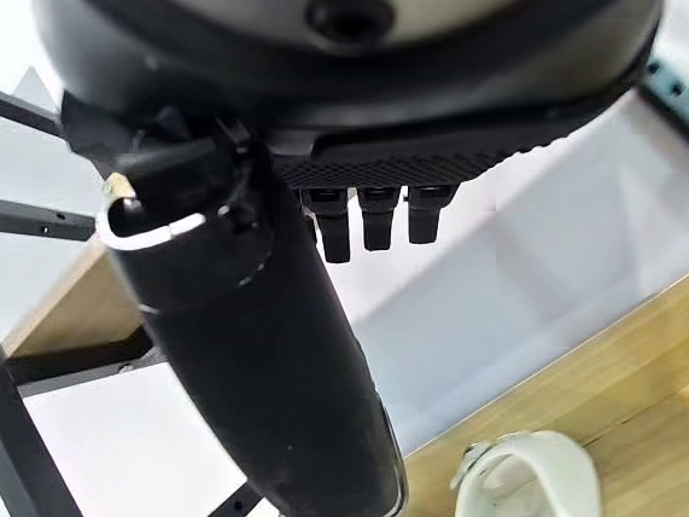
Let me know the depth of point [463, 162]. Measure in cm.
7.0
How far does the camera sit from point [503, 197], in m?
0.415
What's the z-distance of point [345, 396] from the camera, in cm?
8.0
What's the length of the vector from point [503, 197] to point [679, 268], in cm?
17.6
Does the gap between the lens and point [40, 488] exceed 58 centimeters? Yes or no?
No
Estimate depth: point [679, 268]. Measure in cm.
35.2
